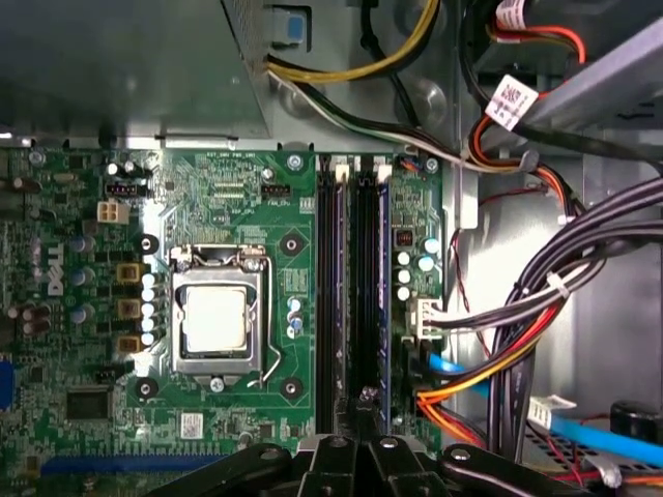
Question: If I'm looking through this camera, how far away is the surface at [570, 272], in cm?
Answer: 16.9 centimetres

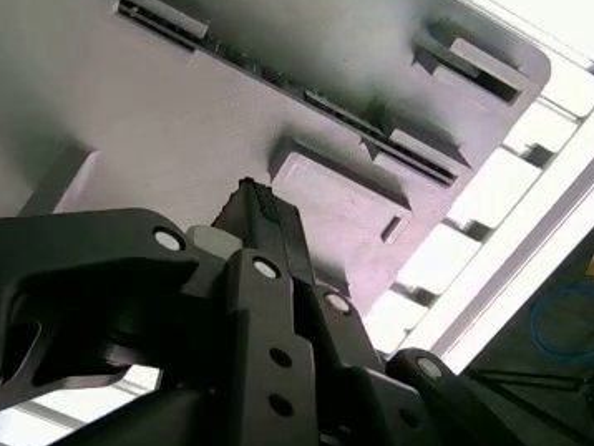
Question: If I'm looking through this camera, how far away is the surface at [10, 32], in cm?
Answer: 24.2 centimetres

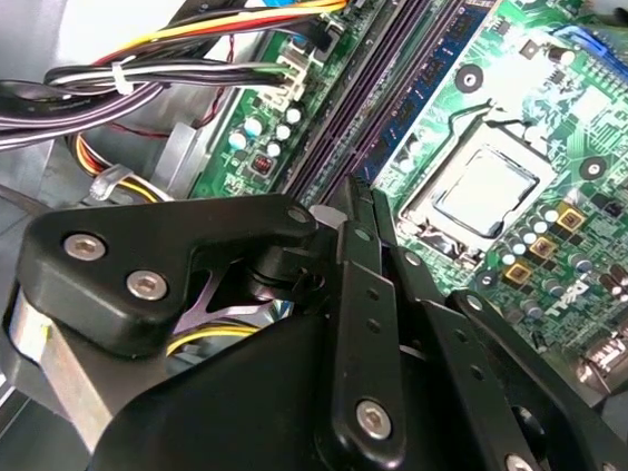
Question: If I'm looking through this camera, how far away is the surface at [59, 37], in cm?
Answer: 20.5 centimetres

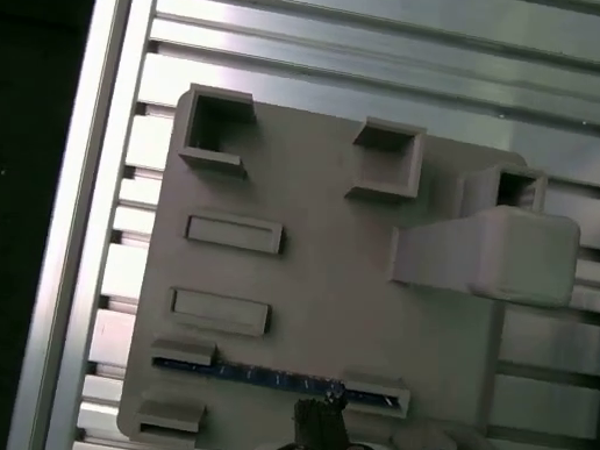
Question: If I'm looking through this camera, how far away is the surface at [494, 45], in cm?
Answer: 29.9 centimetres

